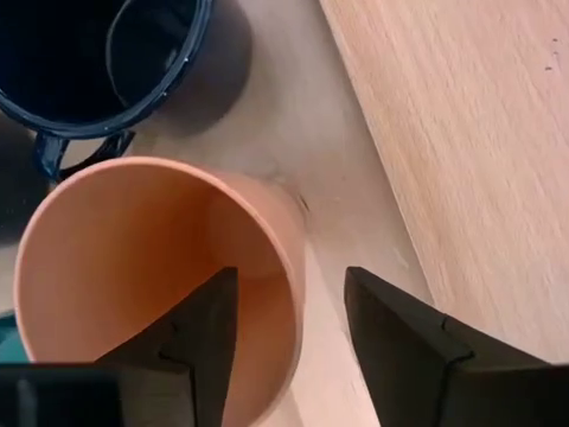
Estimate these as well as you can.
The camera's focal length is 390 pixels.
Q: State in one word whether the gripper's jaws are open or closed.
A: Open
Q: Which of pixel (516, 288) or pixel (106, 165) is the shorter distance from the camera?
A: Pixel (106, 165) is the nearer one.
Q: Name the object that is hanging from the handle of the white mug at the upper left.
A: The mug is dark blue, not white, and nothing hangs from it
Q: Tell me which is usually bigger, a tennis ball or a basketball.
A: A basketball
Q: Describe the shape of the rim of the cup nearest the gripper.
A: Round, like a circle
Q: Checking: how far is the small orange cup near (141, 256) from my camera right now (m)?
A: 0.139 m, roughly.
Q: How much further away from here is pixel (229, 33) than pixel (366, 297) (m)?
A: That's about 0.114 m.
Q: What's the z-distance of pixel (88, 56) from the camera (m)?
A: It's 0.199 m away.
